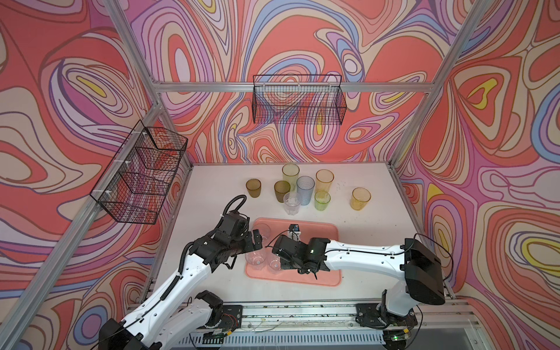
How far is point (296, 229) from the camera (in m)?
0.745
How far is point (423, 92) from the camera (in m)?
0.925
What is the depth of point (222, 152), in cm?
120.9
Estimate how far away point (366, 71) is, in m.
0.895
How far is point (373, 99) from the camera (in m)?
0.988
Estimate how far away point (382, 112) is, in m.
1.035
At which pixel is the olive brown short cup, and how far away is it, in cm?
(282, 187), 104.8 cm
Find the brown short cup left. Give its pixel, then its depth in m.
(253, 186), 1.037 m
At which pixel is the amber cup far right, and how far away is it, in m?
(360, 196), 0.993 m
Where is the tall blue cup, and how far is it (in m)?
(305, 184), 1.025 m
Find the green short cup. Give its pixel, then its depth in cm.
(321, 200), 106.3 cm
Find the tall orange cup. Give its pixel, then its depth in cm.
(324, 178), 98.9 cm
